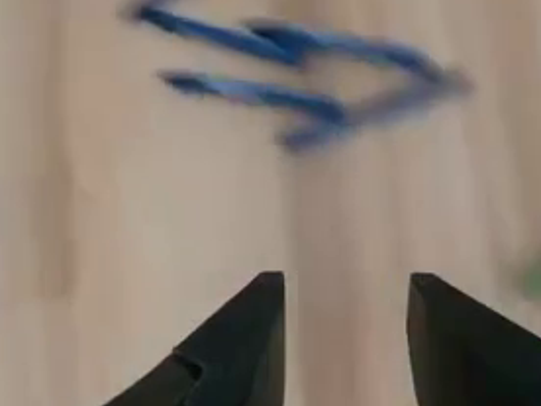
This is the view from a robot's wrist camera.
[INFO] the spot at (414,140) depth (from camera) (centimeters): 28.0
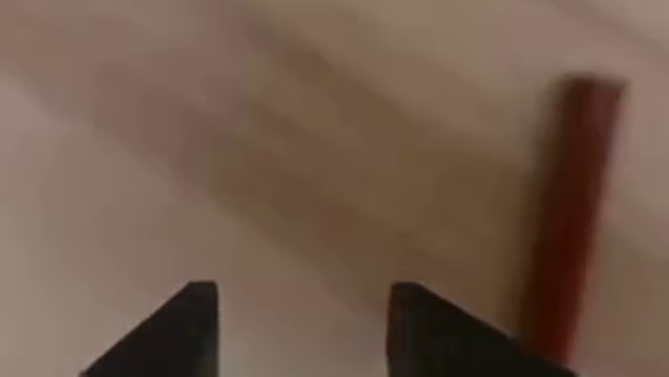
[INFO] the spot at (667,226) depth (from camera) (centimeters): 11.1
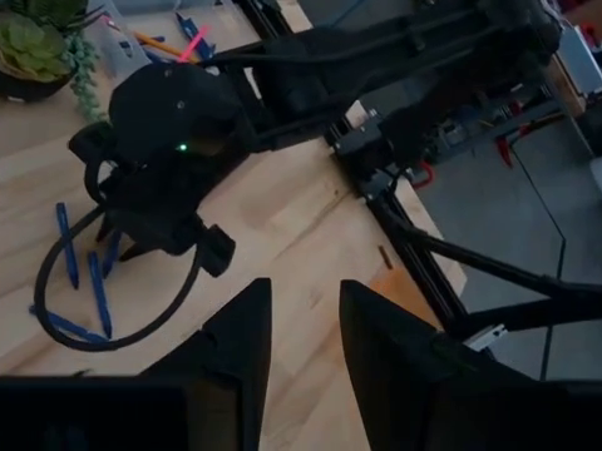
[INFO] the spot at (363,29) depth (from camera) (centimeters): 32.9
